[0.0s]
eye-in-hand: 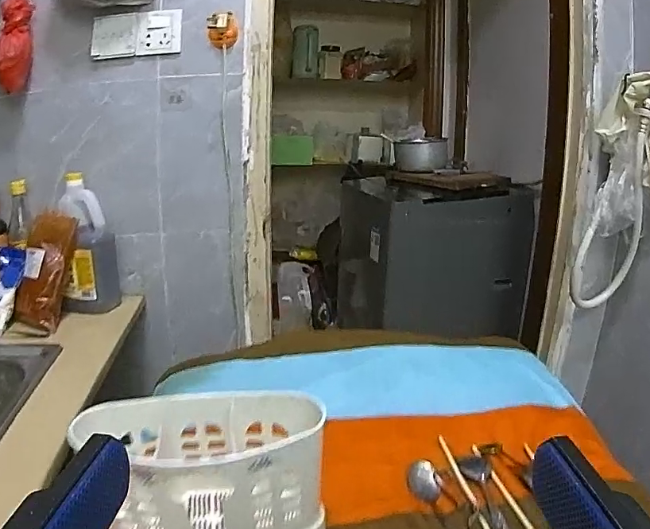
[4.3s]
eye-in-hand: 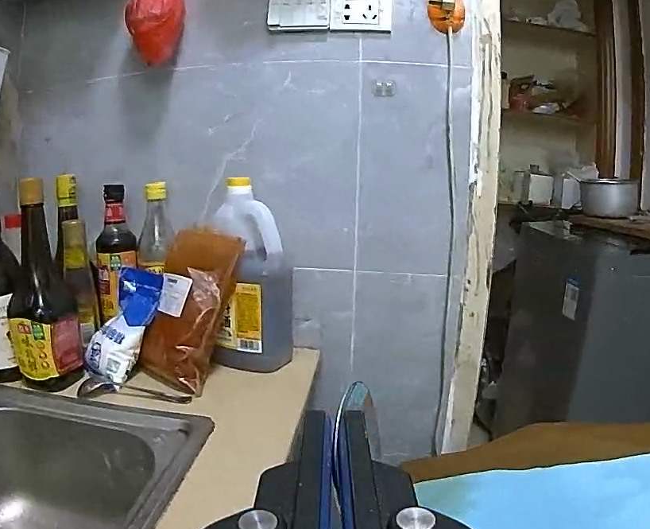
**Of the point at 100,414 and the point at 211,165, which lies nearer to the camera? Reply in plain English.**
Between the point at 100,414 and the point at 211,165, the lens is nearest to the point at 100,414.

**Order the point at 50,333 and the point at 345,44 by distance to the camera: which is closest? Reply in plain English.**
Between the point at 50,333 and the point at 345,44, the one that comes first in depth is the point at 50,333.

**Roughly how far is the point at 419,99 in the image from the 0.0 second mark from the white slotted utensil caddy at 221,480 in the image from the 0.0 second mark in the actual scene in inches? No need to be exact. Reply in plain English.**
The distance of the point at 419,99 in the image from the 0.0 second mark from the white slotted utensil caddy at 221,480 in the image from the 0.0 second mark is about 85 inches.

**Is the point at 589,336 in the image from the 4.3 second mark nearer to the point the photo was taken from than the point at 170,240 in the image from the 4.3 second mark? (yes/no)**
No

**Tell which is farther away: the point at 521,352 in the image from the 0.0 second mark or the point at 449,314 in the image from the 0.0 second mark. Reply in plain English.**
Comparing the point at 521,352 in the image from the 0.0 second mark with the point at 449,314 in the image from the 0.0 second mark, the object at greater depth is the point at 449,314 in the image from the 0.0 second mark.

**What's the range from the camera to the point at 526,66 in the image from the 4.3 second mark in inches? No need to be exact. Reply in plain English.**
The z-distance from the camera to the point at 526,66 in the image from the 4.3 second mark is 73 inches.

